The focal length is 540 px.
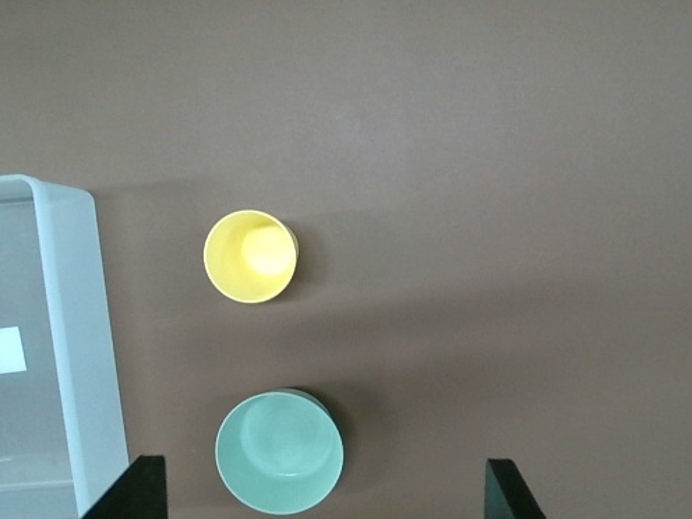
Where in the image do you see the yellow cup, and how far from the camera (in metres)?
(249, 257), 0.526 metres

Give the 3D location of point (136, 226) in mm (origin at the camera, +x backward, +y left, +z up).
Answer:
(-536, 206, 32)

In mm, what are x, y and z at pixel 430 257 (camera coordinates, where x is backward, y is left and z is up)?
(-521, -82, 2)

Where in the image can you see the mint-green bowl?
(279,452)

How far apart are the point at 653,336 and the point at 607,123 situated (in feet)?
0.69

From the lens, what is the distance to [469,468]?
1.770 ft

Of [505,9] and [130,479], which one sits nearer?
[130,479]

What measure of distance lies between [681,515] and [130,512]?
1.954ft

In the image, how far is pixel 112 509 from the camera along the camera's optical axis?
121 millimetres

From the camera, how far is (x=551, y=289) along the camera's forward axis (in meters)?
0.52

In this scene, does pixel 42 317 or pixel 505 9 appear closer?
pixel 505 9

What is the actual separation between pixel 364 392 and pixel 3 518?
377 mm

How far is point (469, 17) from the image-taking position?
1.628 ft

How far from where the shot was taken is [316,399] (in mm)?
529

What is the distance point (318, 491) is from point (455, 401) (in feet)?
0.52

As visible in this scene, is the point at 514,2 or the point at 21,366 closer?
the point at 514,2

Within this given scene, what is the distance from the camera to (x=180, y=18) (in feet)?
1.68

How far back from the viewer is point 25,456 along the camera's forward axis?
0.57m

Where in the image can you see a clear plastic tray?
(87, 341)

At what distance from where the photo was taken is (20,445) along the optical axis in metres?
0.57
